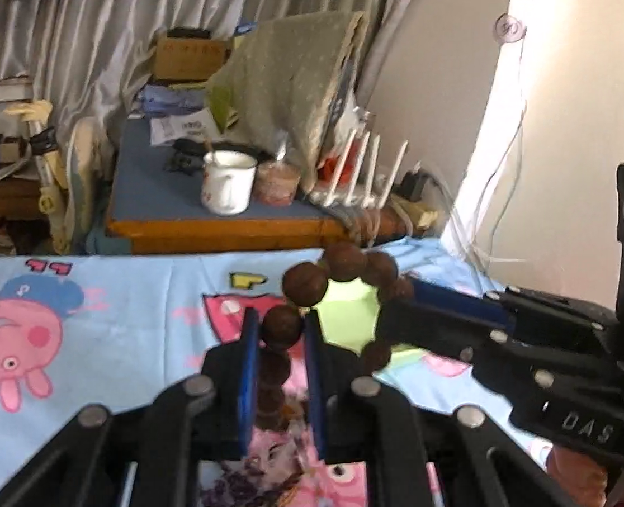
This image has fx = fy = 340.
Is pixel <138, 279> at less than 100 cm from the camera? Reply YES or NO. YES
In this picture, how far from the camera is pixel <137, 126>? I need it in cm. approx. 98.8 cm
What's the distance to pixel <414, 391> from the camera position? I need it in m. approx. 0.373 m
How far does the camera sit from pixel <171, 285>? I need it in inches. approx. 17.1 in
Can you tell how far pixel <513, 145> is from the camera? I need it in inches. approx. 27.8 in
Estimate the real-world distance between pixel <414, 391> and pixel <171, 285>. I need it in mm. approx. 338 mm
